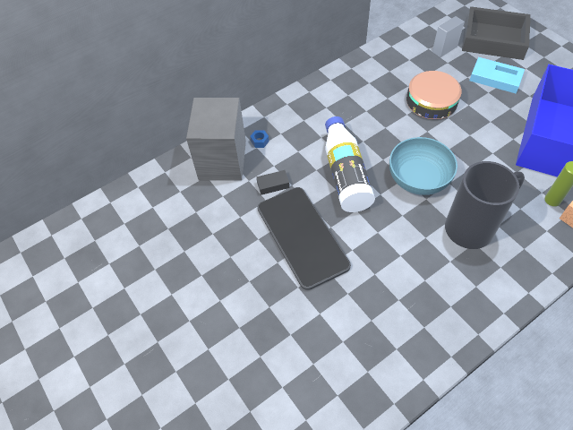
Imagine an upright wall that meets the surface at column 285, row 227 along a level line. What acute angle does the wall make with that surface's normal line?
0 deg
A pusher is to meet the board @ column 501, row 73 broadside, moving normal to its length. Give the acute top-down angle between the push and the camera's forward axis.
25 deg
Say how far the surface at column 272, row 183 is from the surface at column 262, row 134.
4.1 inches
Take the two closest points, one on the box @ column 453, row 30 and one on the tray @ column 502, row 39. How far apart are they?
0.4 inches
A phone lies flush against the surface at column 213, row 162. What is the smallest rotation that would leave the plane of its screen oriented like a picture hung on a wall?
0 deg
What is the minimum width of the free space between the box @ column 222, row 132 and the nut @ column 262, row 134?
0.3 inches
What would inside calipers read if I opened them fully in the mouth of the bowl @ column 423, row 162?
3.7 inches
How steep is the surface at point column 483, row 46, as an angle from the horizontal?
90 deg
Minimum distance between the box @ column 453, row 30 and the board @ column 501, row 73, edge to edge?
2.0 inches
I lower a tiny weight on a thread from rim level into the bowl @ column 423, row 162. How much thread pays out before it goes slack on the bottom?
1.2 inches
